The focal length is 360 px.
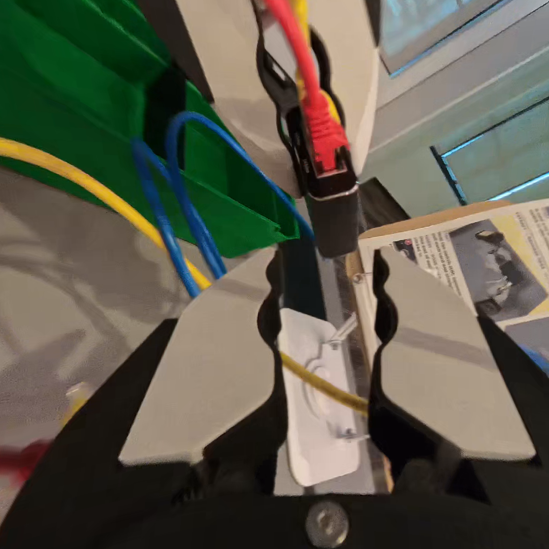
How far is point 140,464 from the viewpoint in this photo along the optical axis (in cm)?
6.7

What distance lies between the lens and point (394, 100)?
3.27 meters

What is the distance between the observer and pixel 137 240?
38.5 centimetres

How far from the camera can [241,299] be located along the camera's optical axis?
10.4cm

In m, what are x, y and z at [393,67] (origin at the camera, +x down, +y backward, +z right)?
(-1.858, -3.078, 1.093)

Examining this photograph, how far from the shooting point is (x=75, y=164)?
1.017ft

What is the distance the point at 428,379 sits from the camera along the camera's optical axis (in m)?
0.07

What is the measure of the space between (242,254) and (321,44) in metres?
0.33

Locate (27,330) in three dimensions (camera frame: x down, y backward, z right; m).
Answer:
(0.039, -0.287, -0.167)

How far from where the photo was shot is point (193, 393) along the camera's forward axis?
0.255 ft

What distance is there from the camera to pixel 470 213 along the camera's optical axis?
41.6 centimetres

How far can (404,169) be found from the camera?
4.17 meters

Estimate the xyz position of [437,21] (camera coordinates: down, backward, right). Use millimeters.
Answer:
(-2079, -2754, 1359)
